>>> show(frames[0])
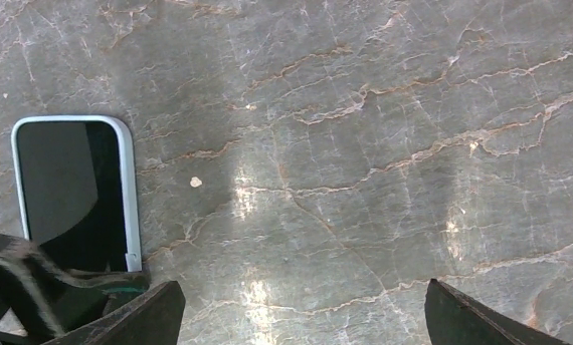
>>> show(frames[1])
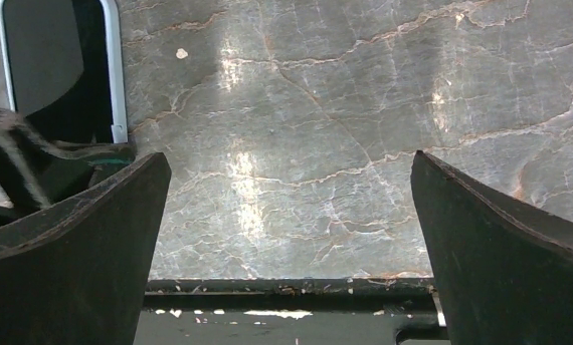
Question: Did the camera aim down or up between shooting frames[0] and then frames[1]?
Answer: down

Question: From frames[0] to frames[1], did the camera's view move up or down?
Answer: down

